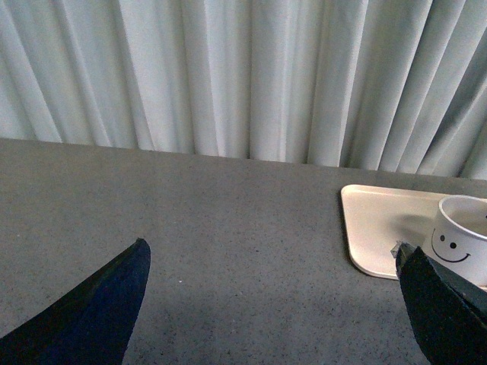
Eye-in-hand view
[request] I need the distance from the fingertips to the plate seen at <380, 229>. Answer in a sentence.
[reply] It's 0.448 m.
